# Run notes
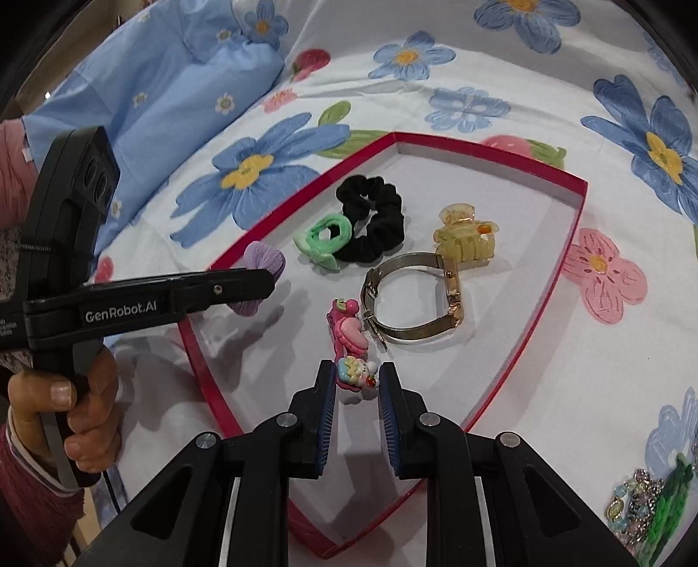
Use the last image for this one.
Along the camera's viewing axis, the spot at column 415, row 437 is 74 mm out.
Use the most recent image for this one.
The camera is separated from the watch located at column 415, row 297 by 163 mm.
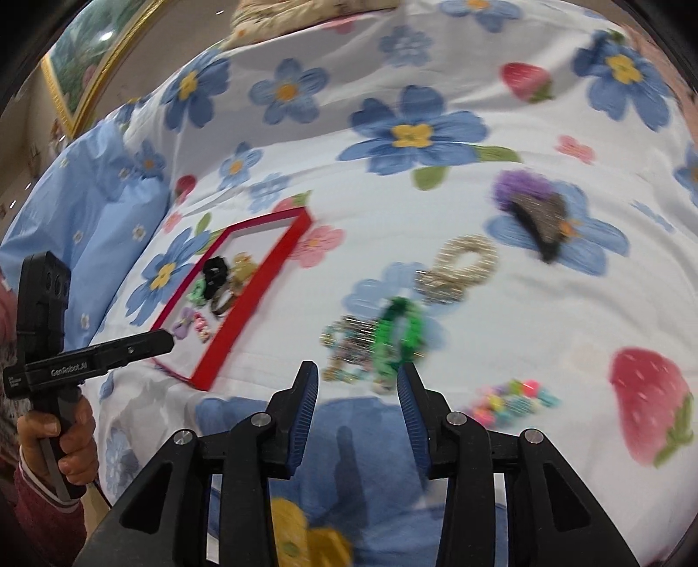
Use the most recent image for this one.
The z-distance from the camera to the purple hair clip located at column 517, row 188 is 256 mm.
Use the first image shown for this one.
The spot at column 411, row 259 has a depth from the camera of 171 mm.
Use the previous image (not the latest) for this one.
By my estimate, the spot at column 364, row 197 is 217 mm from the camera.
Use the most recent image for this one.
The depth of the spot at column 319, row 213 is 395 mm.
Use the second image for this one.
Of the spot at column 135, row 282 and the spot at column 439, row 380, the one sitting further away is the spot at column 135, row 282.
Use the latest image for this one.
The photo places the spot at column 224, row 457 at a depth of 60 mm.
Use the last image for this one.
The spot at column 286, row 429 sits 74 mm from the camera.
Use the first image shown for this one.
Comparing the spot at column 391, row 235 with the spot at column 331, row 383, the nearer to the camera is the spot at column 331, row 383.
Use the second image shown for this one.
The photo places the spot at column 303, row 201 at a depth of 427 mm.
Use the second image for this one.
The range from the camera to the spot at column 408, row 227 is 306 mm.
